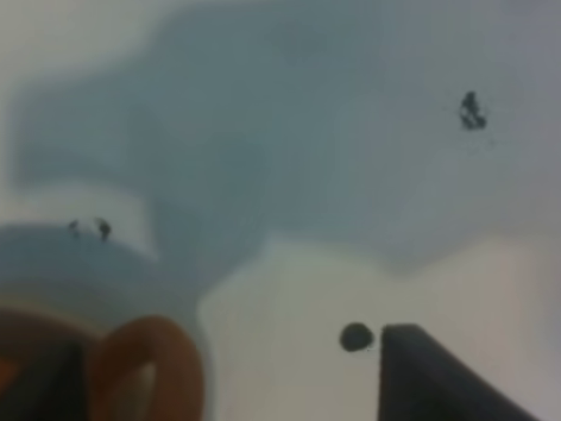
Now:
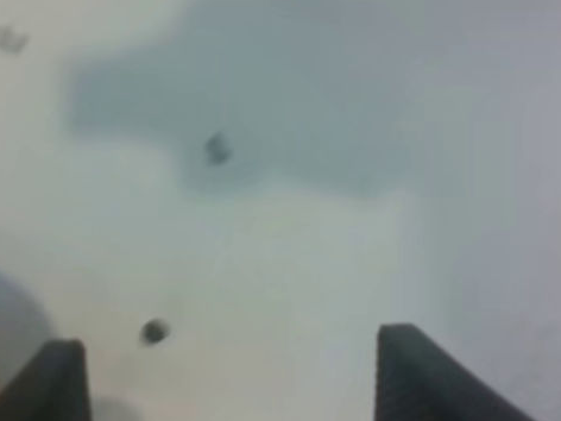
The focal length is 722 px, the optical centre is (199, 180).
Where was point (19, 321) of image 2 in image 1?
[183, 312]
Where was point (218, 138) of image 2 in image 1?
[469, 102]
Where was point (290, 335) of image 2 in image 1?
[517, 361]
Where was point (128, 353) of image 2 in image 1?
[312, 364]
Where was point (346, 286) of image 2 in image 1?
out of view
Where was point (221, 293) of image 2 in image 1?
[439, 301]
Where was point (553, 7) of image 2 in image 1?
out of view
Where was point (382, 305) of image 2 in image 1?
out of view
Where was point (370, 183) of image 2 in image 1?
out of view
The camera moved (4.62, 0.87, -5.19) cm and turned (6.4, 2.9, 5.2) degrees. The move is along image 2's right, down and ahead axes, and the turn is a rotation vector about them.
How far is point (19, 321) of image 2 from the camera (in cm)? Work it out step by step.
In image 1: (183, 312)
Lens distortion: small
With the camera's turn undone = (183, 312) rotated by (-6.4, -2.9, -5.2) degrees = (162, 400)
Parallax in x = 162 - 19 = 143 px
Pixels from centre = 162 - 199 = -37 px
Depth = (focal length * move right - pixels from centre * move ahead) / parallax = (722 * 4.62 - (-37) * (-5.19)) / 143 = (3335.64 - 192.03) / 143 = 3143.61 / 143 = 22.0 cm
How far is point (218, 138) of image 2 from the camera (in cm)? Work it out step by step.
In image 1: (469, 102)
Lens distortion: small
With the camera's turn undone = (469, 102) rotated by (-6.4, -2.9, -5.2) degrees = (422, 162)
Parallax in x = 422 - 218 = 204 px
Pixels from centre = 422 - 199 = 223 px
Depth = (focal length * move right - pixels from centre * move ahead) / parallax = (722 * 4.62 - 223 * (-5.19)) / 204 = (3335.64 - (-1157.37)) / 204 = 4493.01 / 204 = 22.0 cm
